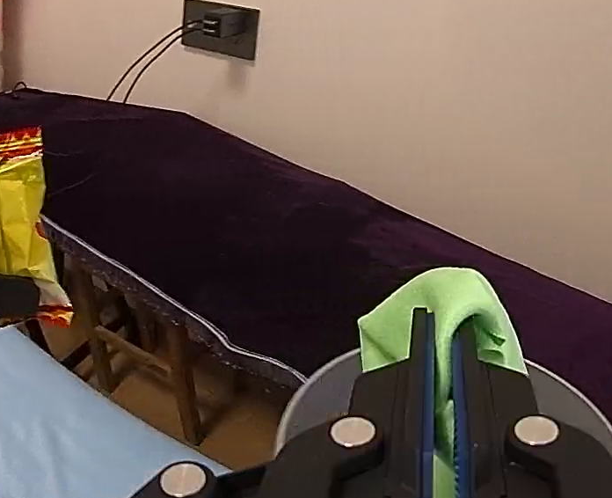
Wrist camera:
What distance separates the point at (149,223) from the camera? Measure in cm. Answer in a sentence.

The point at (149,223) is at a depth of 78.5 cm.

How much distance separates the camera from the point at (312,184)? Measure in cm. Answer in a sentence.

The distance from the camera to the point at (312,184) is 80.6 cm.

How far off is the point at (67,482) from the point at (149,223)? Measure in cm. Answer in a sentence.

The distance from the point at (149,223) to the point at (67,482) is 39.0 cm.

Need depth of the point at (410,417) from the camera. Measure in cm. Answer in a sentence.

The camera is separated from the point at (410,417) by 8.8 cm.

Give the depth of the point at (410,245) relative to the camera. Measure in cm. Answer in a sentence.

The estimated depth of the point at (410,245) from the camera is 72.7 cm.

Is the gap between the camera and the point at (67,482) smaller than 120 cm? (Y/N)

Y.

